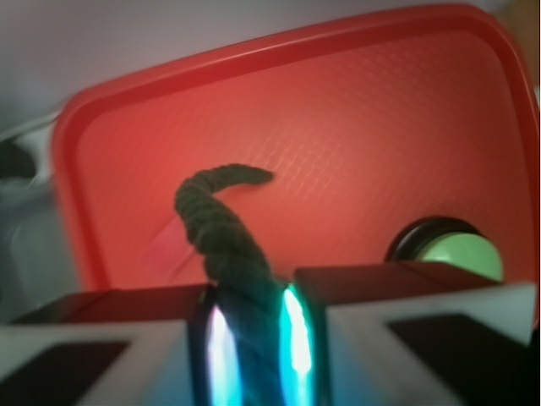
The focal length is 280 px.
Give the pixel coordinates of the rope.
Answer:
(221, 220)

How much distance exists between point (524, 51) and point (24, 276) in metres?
0.500

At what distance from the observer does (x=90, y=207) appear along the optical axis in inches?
9.49

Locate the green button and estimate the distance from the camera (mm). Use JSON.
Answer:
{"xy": [461, 254], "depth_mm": 193}

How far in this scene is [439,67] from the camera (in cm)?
21.7

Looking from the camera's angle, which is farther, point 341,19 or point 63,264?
point 63,264

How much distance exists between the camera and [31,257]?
25.3 cm

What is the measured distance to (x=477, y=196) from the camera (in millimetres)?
224

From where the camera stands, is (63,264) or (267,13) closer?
(267,13)

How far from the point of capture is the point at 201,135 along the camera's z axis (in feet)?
0.756

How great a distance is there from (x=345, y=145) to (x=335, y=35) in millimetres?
85

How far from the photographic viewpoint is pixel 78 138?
0.236m

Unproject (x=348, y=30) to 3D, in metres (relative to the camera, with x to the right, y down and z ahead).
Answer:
(0.071, -0.136, 0.208)

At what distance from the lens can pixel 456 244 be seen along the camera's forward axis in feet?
0.631

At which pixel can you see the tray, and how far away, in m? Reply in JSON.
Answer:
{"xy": [355, 127], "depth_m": 0.224}

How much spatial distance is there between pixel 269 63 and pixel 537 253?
289mm

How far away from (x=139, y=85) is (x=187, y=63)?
0.043 m

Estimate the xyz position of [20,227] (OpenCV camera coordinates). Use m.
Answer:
(-0.227, 0.020, 0.251)

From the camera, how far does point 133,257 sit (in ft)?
0.795
